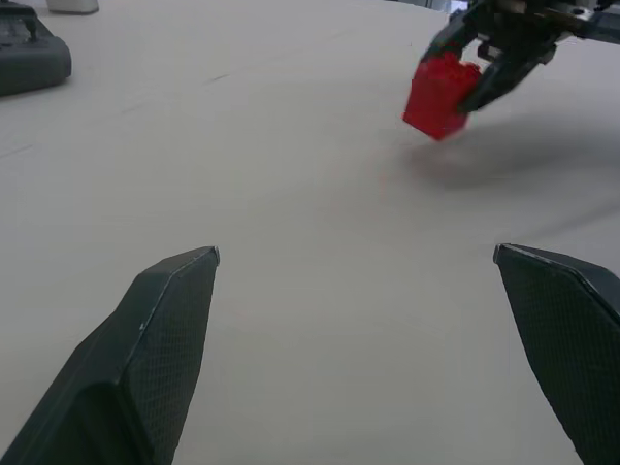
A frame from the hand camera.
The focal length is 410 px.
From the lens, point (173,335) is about 7.1cm away.
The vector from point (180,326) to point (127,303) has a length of 1.1cm.
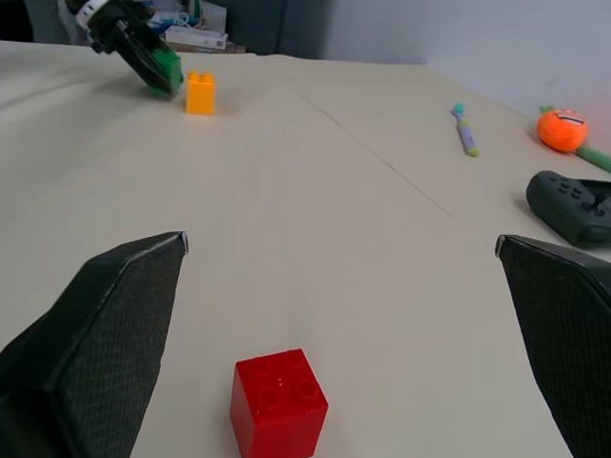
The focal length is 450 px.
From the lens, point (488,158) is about 54.0cm away.
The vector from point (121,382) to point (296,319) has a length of 18.8cm.
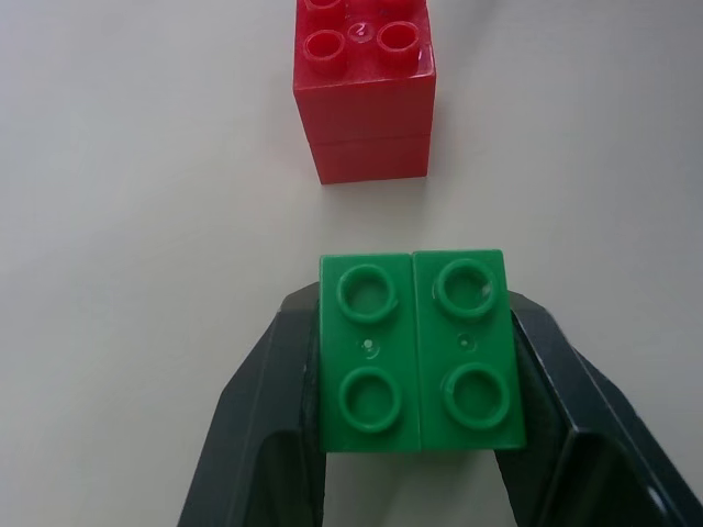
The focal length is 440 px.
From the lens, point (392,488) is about 8.6cm away.
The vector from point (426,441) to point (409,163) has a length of 7.9cm.
